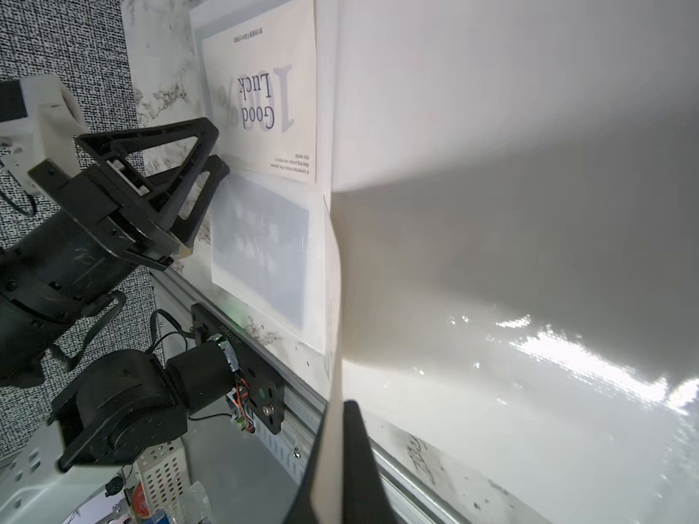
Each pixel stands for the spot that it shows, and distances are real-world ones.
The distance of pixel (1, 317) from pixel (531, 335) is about twenty-eight centimetres.
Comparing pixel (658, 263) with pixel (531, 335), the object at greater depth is pixel (531, 335).
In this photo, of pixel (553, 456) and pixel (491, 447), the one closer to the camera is pixel (553, 456).
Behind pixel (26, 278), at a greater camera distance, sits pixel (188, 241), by six centimetres.
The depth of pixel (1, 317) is seventeen centimetres.
